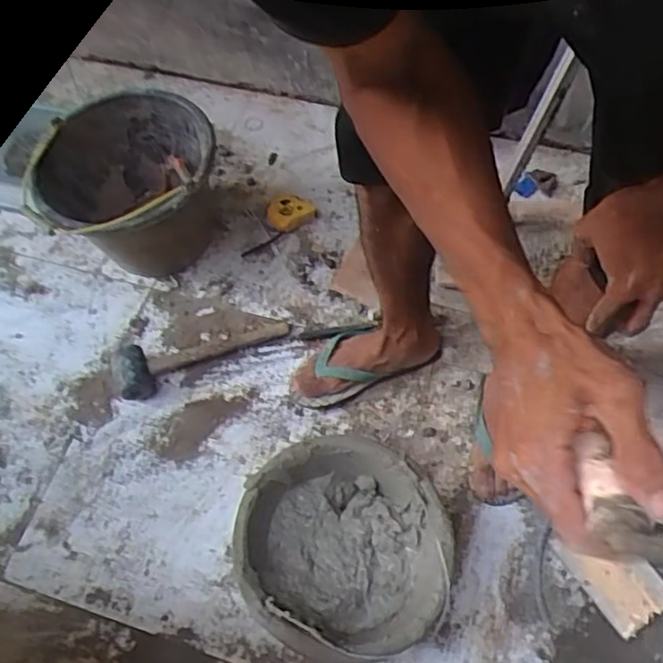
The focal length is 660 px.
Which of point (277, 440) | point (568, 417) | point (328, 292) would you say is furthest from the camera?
point (328, 292)

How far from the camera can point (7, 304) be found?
1107mm

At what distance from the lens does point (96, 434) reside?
1.01 m

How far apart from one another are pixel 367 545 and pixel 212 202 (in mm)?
672

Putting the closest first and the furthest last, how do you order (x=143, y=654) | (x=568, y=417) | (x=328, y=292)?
(x=568, y=417), (x=143, y=654), (x=328, y=292)

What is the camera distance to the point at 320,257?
1162mm

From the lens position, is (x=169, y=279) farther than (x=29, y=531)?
Yes

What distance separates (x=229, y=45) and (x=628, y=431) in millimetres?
1200

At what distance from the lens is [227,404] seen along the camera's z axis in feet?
3.40

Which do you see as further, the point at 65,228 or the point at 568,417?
the point at 65,228

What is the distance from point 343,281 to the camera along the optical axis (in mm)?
1131

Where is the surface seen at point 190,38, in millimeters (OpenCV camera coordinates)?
(-277, -575, 1305)

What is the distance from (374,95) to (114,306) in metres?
0.78

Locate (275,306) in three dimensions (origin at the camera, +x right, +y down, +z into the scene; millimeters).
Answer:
(-94, -41, 1120)

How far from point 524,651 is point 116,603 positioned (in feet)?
1.80

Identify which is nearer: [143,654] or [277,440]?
[143,654]

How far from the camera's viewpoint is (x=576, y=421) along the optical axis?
345mm

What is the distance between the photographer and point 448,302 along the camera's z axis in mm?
1108

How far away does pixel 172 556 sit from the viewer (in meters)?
0.93

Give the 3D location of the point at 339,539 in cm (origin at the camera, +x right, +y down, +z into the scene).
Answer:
(1.1, 26.6, 84.8)

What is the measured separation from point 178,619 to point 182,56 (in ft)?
3.39

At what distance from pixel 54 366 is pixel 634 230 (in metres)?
0.86

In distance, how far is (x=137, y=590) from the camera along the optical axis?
0.92m
